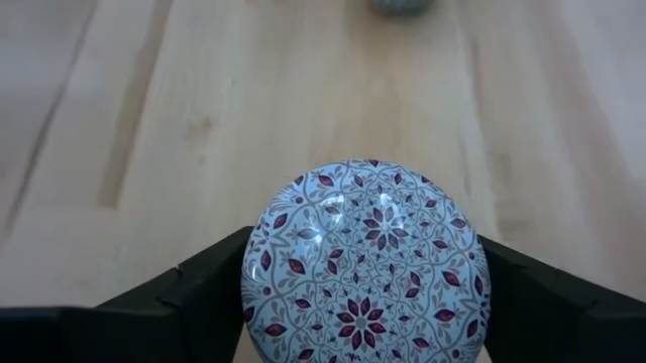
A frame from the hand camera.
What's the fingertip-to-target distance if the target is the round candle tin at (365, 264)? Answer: Around 0.029 m, I'd say.
